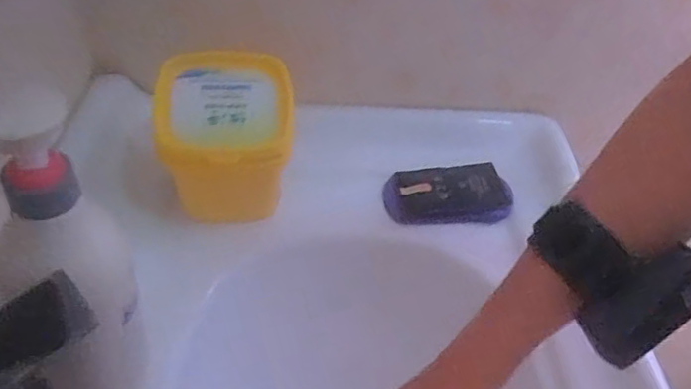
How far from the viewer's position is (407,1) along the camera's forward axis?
0.58 m

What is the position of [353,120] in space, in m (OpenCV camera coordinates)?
(0.009, -0.080, 0.648)

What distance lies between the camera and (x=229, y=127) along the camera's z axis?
50.0cm

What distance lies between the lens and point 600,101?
651 millimetres

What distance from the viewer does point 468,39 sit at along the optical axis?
0.61m

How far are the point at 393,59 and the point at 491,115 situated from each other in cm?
12.7

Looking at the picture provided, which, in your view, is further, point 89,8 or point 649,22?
point 649,22

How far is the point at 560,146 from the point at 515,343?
33.8 centimetres

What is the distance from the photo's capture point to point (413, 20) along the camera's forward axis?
1.955 ft

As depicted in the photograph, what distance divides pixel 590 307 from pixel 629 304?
0.064ft

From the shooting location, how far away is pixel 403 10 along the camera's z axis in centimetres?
59.0

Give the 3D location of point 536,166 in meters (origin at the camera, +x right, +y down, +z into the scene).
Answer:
(0.199, -0.029, 0.624)

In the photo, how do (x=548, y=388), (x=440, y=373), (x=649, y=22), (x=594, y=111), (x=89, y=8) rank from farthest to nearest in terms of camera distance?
(x=594, y=111) → (x=649, y=22) → (x=89, y=8) → (x=548, y=388) → (x=440, y=373)

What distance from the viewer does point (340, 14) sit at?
0.59 metres

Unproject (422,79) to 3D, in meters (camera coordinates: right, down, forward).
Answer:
(0.082, -0.122, 0.636)

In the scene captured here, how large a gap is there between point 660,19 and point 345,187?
1.148 feet

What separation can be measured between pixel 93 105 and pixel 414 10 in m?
0.33

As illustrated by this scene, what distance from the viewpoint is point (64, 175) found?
12.46 inches

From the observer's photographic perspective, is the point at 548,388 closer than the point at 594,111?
Yes

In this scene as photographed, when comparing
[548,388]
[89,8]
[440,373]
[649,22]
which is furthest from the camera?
[649,22]

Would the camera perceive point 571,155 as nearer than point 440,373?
No

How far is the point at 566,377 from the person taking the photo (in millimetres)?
452

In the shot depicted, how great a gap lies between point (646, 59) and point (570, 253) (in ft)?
1.23
